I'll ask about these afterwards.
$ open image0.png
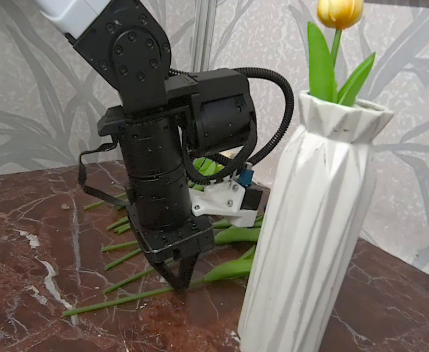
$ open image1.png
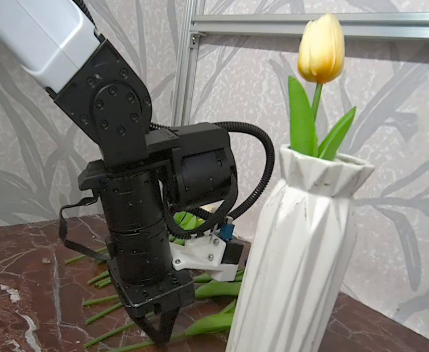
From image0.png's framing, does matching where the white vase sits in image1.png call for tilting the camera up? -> Yes
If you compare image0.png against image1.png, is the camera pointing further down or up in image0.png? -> Down
